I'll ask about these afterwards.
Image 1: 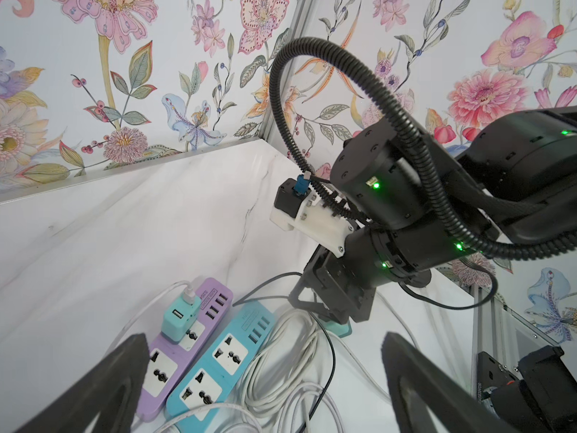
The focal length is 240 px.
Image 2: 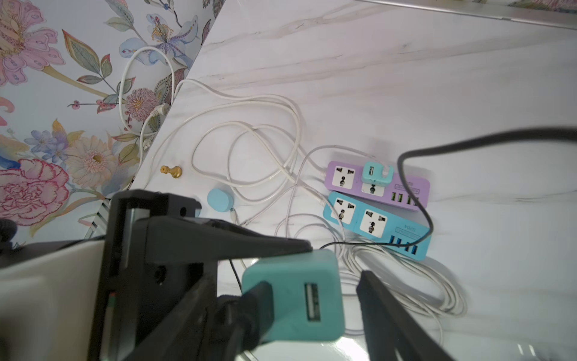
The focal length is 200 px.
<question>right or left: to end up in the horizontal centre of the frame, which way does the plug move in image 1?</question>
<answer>right</answer>
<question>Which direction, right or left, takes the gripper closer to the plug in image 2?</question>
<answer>right</answer>
